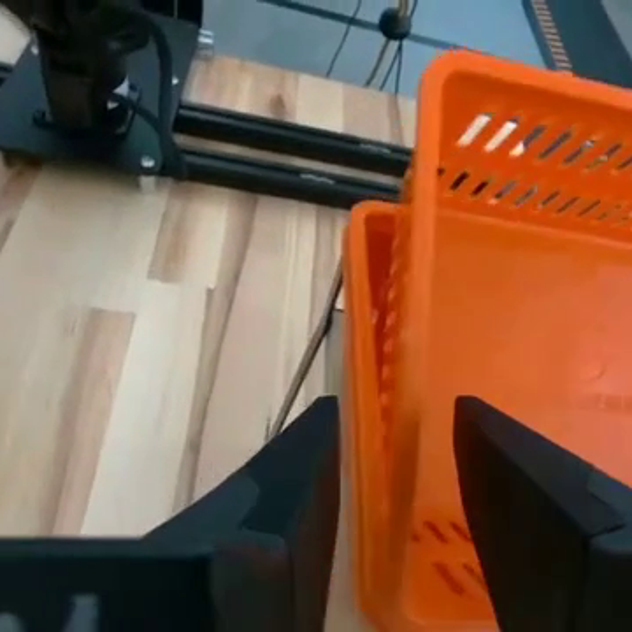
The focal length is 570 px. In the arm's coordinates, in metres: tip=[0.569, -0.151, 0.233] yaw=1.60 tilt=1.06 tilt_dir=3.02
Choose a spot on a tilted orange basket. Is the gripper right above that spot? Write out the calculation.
Tilted orange basket: at (618, 334)
Going straight down, the gripper lands at: (405, 417)
Offset right in the picture: about 0.096 m
Offset up in the picture: about 0.066 m
Picture right, in the arm's axes = (cos(yaw), sin(yaw)) = (cos(1.60), sin(1.60)) = (-0.029, 1.000)
Picture up, in the arm's axes = (-sin(yaw), cos(yaw)) = (-1.000, -0.029)
Move = offset right * picture right + offset up * picture up = 0.096 * (-0.029, 1.000) + 0.066 * (-1.000, -0.029) = (-0.069, 0.094) m
Goal = tip + move = (0.569, -0.151) + (-0.069, 0.094) = (0.500, -0.057) m
Distance to move = sqrt((-0.069)^2 + 0.094^2) = 0.117 m
Lined up (within 0.02 m)? 0.117 >= 0.02, so no
